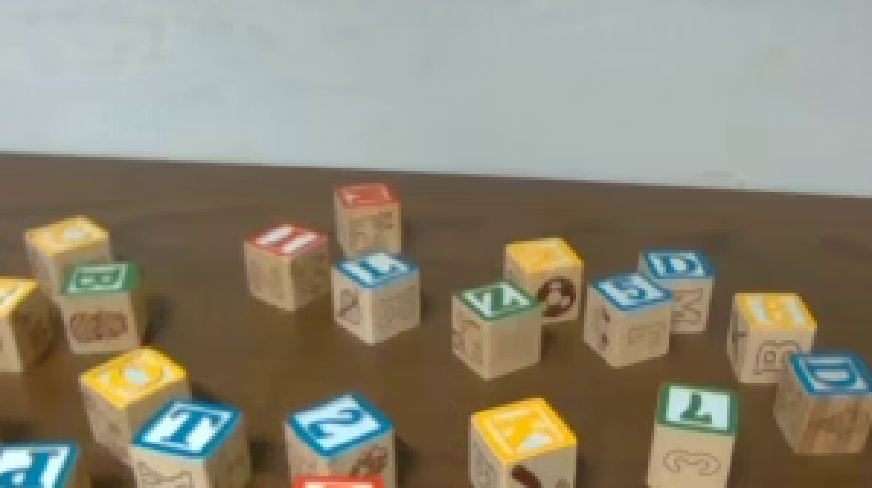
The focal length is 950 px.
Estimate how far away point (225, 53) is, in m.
0.575
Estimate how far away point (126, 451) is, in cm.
35.3
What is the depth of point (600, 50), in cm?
56.7
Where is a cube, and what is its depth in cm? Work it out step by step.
Location: (524, 448)
Endpoints: (472, 474), (575, 444)
Apparent span = √((575 - 472)² + (474 - 444)²) = 107 px
Actual span ≈ 4.0 cm
Depth = focal length × actual span / apparent span = 950 × 4.0 / 107 = 35.5 cm
